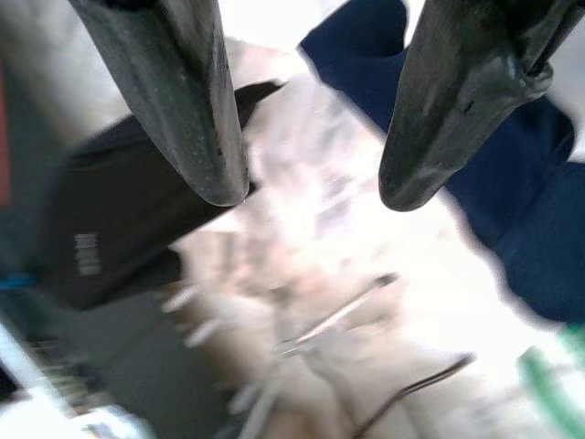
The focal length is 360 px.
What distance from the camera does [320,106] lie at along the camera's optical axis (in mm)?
973

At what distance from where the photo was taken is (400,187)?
9.0cm

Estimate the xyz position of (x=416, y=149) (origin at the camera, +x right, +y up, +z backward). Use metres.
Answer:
(0.025, 0.015, -0.074)

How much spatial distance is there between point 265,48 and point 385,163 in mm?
993

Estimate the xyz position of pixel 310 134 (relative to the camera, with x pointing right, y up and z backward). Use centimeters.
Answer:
(5.0, 25.2, -102.3)

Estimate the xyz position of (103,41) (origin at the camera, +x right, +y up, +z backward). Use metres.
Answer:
(-0.033, 0.032, -0.064)

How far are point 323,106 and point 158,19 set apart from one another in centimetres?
95.9

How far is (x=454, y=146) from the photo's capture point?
6.8 centimetres

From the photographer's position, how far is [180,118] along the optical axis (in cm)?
6.1

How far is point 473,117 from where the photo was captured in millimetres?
62

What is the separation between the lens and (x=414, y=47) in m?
0.074

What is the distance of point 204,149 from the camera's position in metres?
0.067

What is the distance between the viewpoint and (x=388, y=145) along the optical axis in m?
0.094

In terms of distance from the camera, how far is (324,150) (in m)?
1.025

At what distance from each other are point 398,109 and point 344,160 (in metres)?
0.946
